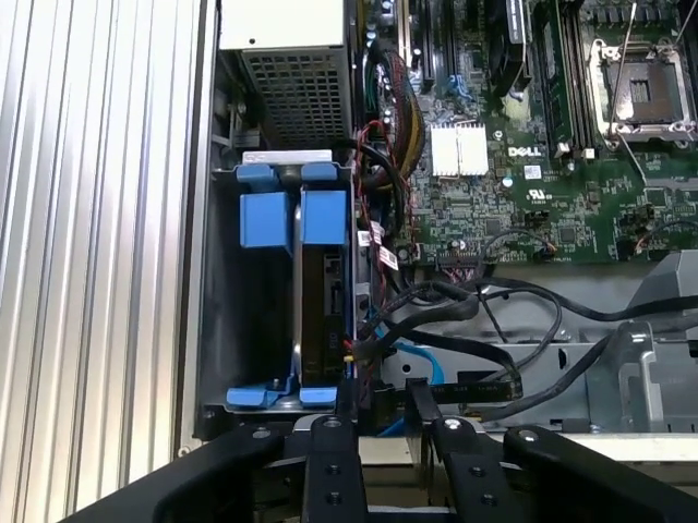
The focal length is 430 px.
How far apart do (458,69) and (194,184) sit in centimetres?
27.0

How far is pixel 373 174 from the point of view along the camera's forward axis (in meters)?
0.30

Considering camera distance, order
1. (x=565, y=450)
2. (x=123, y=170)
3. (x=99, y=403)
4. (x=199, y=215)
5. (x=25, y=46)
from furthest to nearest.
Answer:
(x=25, y=46), (x=123, y=170), (x=99, y=403), (x=199, y=215), (x=565, y=450)

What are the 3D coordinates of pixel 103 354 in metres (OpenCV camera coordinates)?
(-0.199, 0.071, 0.349)

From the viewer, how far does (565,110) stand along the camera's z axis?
1.098 feet

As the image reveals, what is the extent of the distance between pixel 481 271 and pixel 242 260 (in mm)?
190

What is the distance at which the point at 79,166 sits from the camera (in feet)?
1.25

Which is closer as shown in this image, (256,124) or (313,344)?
(313,344)

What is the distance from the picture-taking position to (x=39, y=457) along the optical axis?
0.33 m

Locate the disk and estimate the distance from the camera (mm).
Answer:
(323, 316), 202 mm

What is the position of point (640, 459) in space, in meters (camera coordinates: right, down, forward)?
(0.117, 0.077, 0.170)

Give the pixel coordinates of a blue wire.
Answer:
(437, 371)

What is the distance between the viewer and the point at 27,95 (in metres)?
0.40

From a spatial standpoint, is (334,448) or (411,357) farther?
(411,357)

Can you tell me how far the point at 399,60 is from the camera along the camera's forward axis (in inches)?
11.65

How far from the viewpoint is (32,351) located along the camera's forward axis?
0.35 metres

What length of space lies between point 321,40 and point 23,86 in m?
0.35

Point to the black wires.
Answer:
(458,328)

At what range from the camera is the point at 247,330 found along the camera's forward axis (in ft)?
0.87

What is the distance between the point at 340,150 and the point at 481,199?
0.12m
